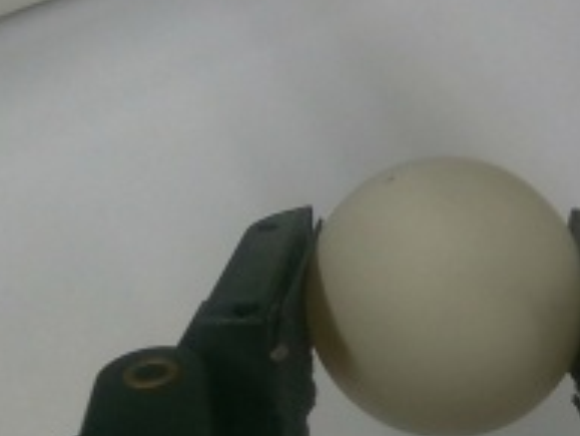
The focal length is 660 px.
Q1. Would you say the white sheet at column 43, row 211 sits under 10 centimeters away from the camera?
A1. no

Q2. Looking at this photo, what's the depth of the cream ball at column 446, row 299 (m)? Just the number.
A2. 0.082

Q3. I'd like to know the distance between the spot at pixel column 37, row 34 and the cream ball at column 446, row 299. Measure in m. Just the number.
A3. 0.267

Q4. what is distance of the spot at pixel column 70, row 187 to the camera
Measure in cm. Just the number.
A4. 27.7

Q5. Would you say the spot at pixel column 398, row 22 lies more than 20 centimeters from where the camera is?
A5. yes

